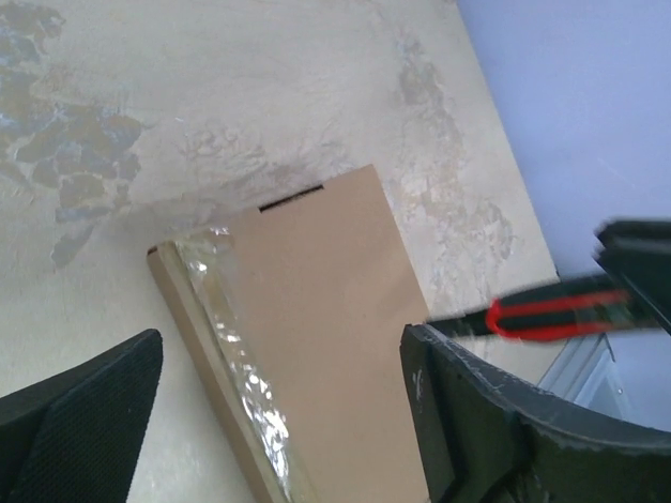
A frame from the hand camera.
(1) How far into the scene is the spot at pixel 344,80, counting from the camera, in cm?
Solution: 46.2 centimetres
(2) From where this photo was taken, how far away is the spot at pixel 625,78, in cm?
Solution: 57.7 centimetres
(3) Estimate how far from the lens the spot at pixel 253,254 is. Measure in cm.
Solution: 29.4 centimetres
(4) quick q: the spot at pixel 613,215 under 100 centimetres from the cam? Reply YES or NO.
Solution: YES
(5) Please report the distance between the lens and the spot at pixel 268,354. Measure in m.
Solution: 0.290 metres
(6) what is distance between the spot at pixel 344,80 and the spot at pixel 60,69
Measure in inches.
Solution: 10.2 inches
